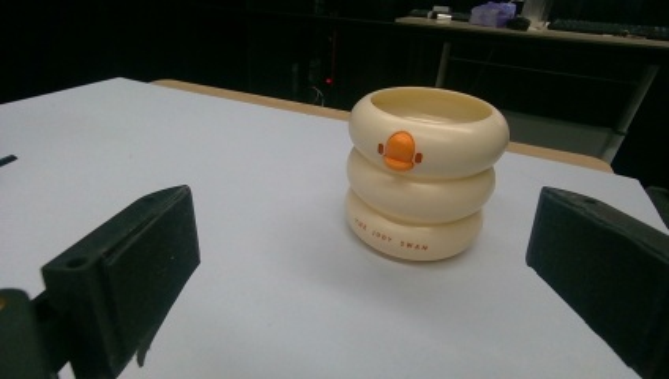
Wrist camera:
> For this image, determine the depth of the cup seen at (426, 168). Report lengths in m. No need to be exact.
0.19
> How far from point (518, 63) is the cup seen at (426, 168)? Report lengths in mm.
1544
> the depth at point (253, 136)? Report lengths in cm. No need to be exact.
42
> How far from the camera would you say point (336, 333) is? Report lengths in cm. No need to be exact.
19
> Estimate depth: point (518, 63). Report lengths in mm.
1448
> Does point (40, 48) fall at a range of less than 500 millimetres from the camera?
no
